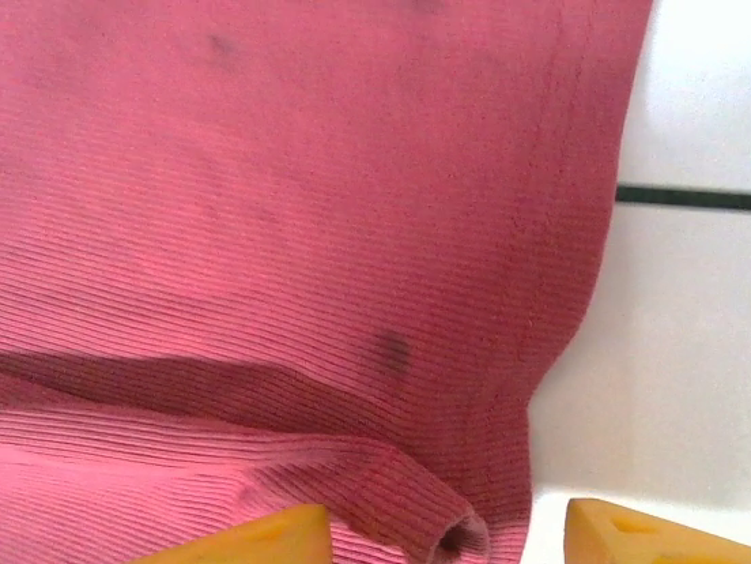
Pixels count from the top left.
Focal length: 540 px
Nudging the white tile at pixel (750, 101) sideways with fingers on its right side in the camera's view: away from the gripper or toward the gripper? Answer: toward the gripper
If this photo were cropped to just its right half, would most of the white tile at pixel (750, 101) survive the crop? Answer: yes
